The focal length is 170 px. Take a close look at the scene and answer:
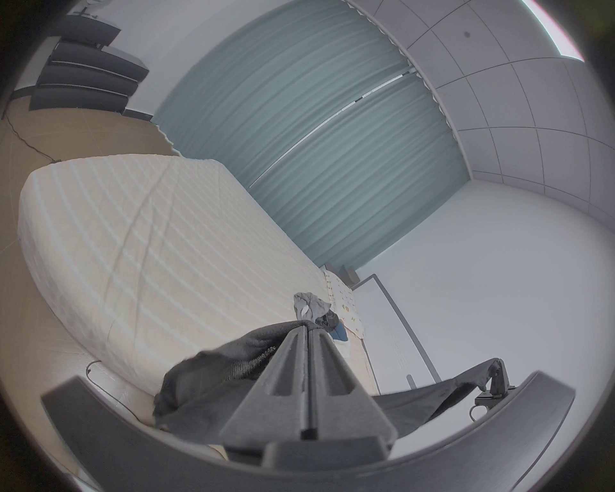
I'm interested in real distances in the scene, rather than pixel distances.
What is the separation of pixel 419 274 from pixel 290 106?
2.156 metres

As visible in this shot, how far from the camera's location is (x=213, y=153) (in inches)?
60.89

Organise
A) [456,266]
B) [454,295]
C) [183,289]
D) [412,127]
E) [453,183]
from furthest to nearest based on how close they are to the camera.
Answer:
[453,183] > [412,127] > [456,266] > [454,295] > [183,289]

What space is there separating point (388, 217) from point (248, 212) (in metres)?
1.633

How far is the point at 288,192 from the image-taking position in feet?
5.824

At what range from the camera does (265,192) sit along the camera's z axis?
1.762 metres

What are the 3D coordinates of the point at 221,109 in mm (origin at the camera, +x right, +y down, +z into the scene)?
(-914, -1461, 1351)

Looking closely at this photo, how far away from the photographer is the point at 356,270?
2.217 meters

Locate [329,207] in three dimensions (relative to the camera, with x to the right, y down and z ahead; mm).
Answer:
(261, -440, 1860)

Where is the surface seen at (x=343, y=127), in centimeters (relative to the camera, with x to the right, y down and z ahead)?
(38.5, -123.9, 150.0)

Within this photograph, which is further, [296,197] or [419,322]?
[296,197]

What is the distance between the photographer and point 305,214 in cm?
188.6

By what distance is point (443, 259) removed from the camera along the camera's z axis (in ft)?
4.441

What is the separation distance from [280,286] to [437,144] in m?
2.423

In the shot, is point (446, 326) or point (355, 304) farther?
point (355, 304)

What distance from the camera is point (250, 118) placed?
1420 millimetres

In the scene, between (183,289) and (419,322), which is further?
(419,322)

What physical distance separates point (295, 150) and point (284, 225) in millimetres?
837

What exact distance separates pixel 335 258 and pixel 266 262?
1.336 meters

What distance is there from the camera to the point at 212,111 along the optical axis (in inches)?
53.10

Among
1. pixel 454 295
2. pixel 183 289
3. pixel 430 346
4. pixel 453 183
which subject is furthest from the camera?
pixel 453 183

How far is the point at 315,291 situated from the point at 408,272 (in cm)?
105.7

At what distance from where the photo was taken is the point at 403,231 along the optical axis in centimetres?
201.9
